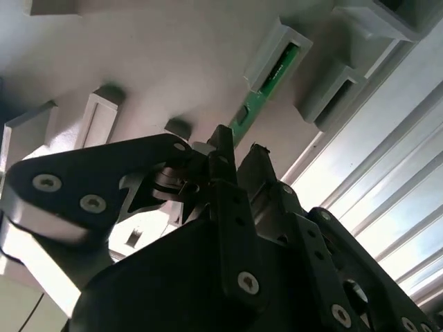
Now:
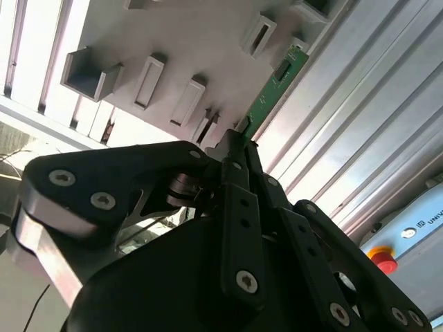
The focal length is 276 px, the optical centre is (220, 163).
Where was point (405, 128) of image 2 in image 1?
out of view
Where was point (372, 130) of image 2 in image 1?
out of view
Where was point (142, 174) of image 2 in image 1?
on the gripper
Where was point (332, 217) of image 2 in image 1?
hidden
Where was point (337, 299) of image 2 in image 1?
on the gripper
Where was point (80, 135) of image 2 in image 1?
hidden
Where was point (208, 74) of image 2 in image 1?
[192, 118]
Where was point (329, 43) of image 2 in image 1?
[393, 70]
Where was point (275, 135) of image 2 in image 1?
hidden
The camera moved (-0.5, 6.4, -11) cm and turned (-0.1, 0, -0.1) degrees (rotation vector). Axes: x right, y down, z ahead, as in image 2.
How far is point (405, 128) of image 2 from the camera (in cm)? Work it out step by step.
In image 1: out of view, so can't triangulate
Depth by eye ≈ 31.3 cm
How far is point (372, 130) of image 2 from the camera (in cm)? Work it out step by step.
In image 1: out of view, so can't triangulate
Depth by eye ≈ 31.7 cm
